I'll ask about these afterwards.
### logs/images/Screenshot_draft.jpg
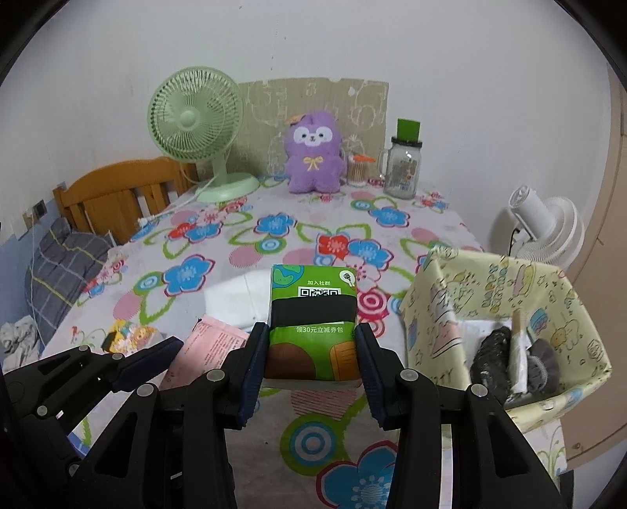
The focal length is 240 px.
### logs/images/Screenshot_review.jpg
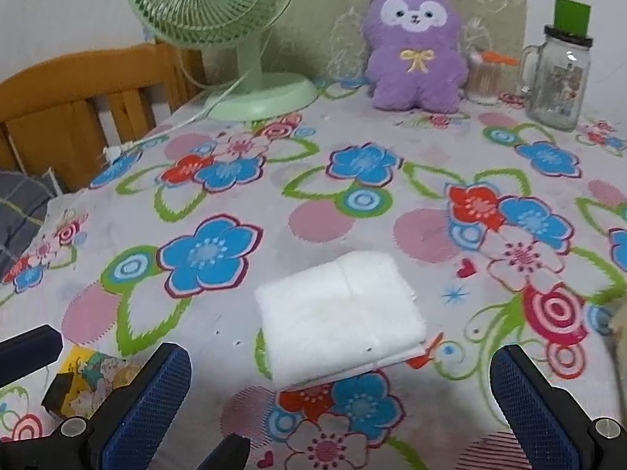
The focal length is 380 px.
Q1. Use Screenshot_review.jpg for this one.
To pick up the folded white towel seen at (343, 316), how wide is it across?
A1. 0.089 meters

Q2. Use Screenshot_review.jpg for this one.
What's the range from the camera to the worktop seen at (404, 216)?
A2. 0.304 meters

